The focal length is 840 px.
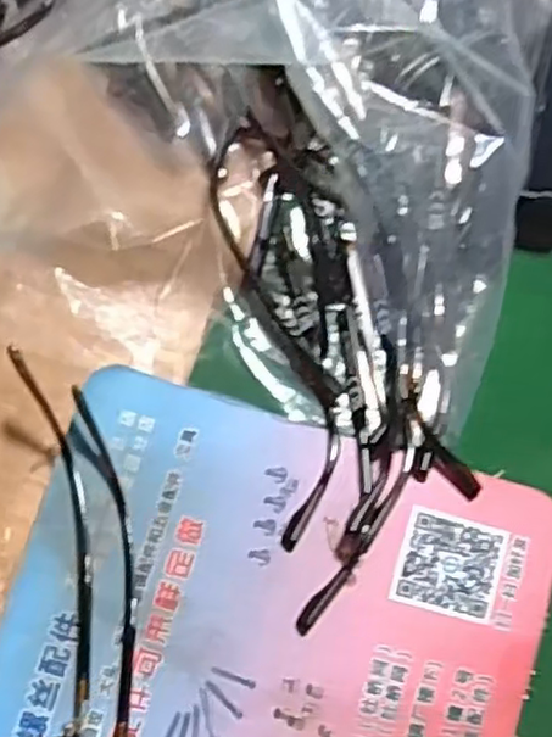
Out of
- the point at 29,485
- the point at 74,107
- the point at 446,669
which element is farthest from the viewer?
the point at 74,107

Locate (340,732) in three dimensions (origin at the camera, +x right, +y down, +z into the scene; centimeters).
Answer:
(2.4, 13.4, 29.1)

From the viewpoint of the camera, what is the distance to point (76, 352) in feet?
1.167

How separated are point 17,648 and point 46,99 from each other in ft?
0.771

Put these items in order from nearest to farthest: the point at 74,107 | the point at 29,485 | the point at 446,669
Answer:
the point at 446,669 < the point at 29,485 < the point at 74,107

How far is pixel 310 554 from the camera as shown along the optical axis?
12.50 inches

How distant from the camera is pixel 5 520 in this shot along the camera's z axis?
0.331 meters

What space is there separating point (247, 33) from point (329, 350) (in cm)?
11.3

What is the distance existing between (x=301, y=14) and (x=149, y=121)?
4.57 inches

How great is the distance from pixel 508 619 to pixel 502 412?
0.083m

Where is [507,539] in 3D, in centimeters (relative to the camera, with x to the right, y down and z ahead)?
(9.0, 6.6, 31.9)

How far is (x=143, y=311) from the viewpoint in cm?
36.4

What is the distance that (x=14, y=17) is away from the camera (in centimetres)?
40.3

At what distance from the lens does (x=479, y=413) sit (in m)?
0.337

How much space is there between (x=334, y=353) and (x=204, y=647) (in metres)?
0.129

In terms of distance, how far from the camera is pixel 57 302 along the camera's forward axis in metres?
0.363

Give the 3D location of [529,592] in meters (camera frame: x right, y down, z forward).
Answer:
(0.097, 0.085, 0.307)

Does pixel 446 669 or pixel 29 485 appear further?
pixel 29 485

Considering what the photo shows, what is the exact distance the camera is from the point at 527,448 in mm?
334

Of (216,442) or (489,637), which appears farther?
(216,442)

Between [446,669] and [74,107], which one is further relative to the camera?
[74,107]

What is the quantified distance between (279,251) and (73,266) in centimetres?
8.5

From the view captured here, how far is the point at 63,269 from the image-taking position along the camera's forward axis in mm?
367
